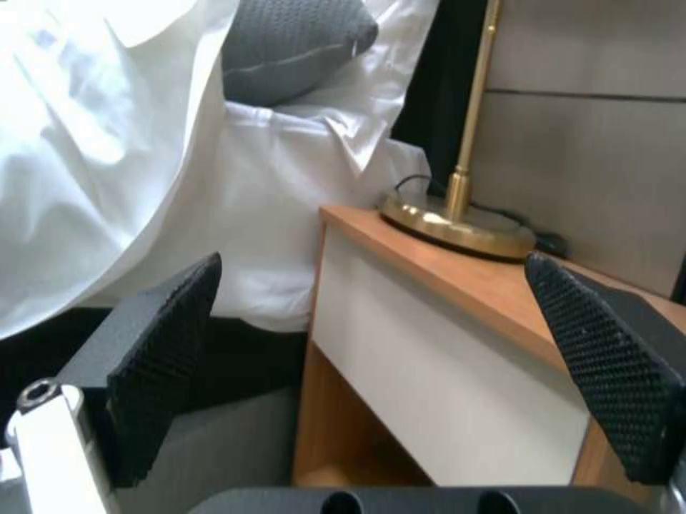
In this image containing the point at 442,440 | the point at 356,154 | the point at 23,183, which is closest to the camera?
the point at 23,183

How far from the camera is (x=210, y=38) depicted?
312mm

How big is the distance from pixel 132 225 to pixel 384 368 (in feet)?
0.867

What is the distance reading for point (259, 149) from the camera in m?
0.418

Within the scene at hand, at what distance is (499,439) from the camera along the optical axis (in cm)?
28.0

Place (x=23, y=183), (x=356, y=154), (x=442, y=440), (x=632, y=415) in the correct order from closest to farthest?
(x=632, y=415)
(x=23, y=183)
(x=442, y=440)
(x=356, y=154)

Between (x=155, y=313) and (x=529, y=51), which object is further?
(x=529, y=51)

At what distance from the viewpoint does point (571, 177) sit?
50.4 cm

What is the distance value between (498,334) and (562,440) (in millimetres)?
68

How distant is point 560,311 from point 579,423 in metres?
0.175

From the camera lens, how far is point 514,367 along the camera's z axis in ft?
0.881

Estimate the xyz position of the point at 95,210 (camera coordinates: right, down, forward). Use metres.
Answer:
(-0.179, -0.023, 0.243)

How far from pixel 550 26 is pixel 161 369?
0.627 m

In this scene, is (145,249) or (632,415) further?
(145,249)

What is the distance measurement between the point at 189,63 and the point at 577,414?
37.0 cm

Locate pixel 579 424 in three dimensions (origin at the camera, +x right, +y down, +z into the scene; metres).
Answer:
(0.157, 0.087, 0.234)

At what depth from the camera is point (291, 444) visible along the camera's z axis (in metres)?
0.628

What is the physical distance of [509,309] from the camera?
27.4 cm

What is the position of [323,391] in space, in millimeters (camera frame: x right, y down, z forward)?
(-40, 169, 568)

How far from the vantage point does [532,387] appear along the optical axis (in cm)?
25.8

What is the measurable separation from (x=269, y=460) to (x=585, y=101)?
2.129 feet

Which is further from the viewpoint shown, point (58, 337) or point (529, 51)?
point (529, 51)

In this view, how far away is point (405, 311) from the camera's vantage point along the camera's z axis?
0.360 m
